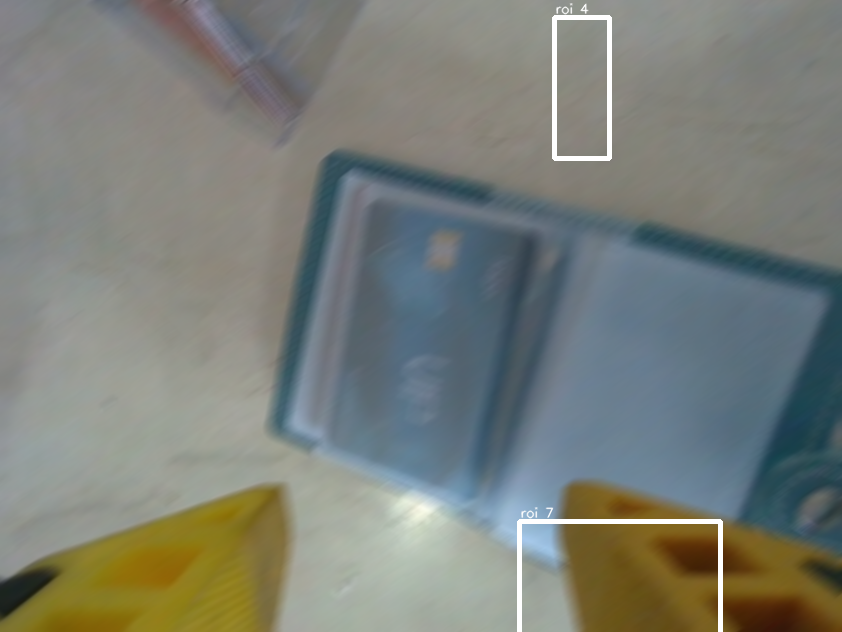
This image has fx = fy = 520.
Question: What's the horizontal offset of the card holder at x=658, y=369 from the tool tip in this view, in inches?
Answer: 2.5 to the right

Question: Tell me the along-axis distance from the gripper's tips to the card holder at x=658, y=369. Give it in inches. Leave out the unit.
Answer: 1.9

